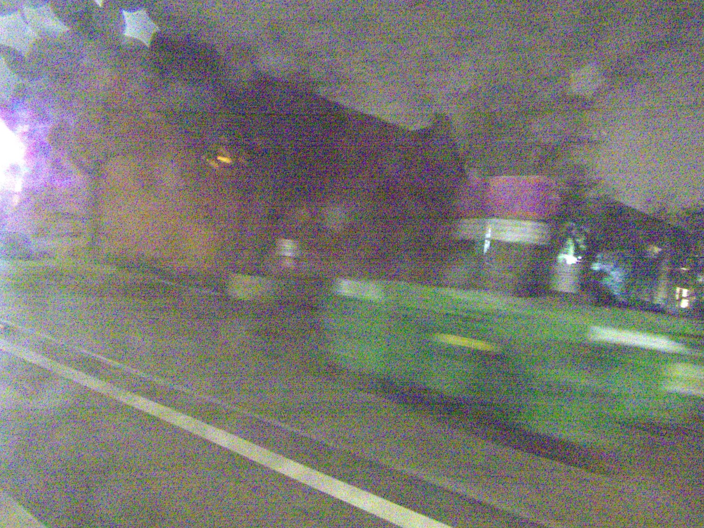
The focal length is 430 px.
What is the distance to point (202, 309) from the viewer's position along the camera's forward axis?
1306 centimetres

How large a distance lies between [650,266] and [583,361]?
241 ft

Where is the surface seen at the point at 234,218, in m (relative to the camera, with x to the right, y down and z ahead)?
(-7.26, -2.71, 26.85)

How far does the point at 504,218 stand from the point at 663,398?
3188 millimetres

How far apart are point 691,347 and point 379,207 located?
27.8 metres

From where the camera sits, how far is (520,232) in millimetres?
6239

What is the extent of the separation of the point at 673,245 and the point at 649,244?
2.90 m

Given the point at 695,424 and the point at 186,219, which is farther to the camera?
the point at 186,219

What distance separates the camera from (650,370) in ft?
15.5

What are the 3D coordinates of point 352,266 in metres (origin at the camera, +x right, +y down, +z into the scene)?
(0.05, 0.22, 31.76)

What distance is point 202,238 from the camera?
25.8 m

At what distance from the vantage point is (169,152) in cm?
2459

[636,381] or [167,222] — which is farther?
[167,222]

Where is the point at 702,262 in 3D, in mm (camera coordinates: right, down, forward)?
(51192, -255, 64096)

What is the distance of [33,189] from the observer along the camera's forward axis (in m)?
21.4

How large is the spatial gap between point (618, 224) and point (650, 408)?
174 feet

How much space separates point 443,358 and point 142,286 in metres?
10.9

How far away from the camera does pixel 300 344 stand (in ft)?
29.0

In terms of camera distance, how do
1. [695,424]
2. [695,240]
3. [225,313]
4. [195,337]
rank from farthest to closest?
[695,240] → [225,313] → [195,337] → [695,424]

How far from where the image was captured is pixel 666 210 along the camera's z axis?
5535 centimetres

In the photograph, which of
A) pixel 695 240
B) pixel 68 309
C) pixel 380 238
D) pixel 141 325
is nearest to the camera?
pixel 141 325

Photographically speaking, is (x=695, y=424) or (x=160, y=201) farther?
(x=160, y=201)

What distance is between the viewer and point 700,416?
6.02m
